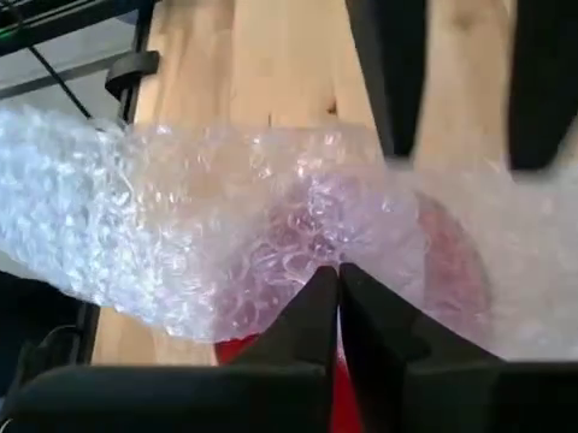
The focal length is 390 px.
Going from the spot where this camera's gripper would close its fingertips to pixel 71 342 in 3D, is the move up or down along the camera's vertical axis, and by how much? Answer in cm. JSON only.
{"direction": "down", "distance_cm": 6.7}

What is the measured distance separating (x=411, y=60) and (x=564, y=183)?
0.194m

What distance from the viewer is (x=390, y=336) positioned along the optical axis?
0.065 m

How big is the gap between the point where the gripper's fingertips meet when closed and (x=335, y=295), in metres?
0.025

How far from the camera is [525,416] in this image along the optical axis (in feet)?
0.114

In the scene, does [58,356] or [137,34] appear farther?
[137,34]

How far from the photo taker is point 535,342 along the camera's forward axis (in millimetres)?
187

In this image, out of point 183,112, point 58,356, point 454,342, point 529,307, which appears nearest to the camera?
point 454,342

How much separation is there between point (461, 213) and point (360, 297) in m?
0.170

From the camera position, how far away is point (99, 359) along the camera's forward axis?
10.43 inches

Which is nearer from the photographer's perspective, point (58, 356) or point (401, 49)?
point (401, 49)

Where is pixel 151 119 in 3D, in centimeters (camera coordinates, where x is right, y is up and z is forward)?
(-12.2, 8.6, 35.3)

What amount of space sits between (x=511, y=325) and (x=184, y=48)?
1.172 ft

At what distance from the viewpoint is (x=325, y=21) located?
335 millimetres

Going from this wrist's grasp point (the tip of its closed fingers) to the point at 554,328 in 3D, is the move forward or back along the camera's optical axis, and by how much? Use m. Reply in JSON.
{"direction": "forward", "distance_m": 0.078}

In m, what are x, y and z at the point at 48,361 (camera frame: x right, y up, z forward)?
(-0.150, -0.091, 0.249)

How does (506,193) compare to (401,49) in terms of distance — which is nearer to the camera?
(401,49)

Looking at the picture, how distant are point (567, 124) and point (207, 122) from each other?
0.948 feet

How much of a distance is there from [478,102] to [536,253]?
0.355ft

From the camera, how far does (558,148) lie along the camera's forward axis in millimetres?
76

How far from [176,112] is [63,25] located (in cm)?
22.1

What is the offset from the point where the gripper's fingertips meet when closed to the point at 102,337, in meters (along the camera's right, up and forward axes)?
(-0.142, -0.064, 0.163)

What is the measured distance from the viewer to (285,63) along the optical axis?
32.8 cm

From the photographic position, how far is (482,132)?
245 mm

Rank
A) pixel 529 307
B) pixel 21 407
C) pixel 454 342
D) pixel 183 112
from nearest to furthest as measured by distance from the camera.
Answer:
pixel 21 407
pixel 454 342
pixel 529 307
pixel 183 112

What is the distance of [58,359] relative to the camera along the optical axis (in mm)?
256

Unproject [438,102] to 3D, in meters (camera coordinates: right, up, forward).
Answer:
(0.104, 0.079, 0.266)
